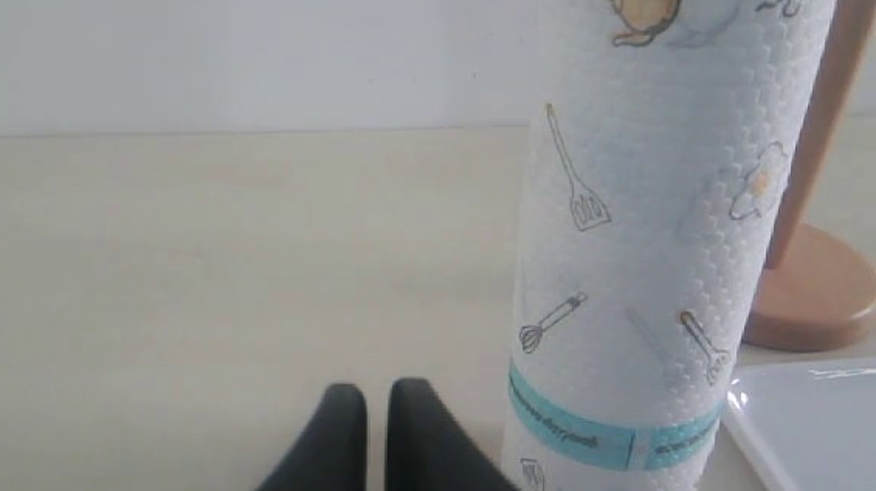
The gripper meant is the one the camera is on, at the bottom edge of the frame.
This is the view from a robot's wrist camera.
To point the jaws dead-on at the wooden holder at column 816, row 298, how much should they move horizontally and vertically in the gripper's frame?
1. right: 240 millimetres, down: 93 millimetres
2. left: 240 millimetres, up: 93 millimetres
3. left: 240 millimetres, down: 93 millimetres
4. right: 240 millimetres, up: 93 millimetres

1

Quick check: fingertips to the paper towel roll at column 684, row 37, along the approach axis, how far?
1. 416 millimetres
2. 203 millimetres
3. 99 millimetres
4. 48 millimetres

3

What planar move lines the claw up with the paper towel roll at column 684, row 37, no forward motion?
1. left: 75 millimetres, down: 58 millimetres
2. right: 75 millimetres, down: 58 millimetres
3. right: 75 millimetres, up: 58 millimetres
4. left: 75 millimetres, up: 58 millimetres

3

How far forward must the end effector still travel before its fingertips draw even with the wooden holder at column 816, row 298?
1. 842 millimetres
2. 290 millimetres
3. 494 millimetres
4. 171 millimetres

2

